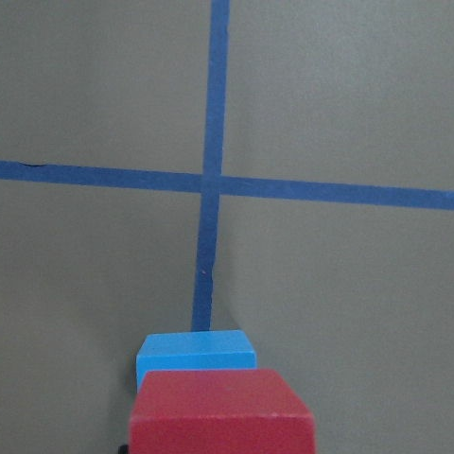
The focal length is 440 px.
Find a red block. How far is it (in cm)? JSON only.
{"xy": [189, 411], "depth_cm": 12.4}
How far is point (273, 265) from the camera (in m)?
0.231
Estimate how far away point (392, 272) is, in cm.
22.9
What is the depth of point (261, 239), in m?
0.231
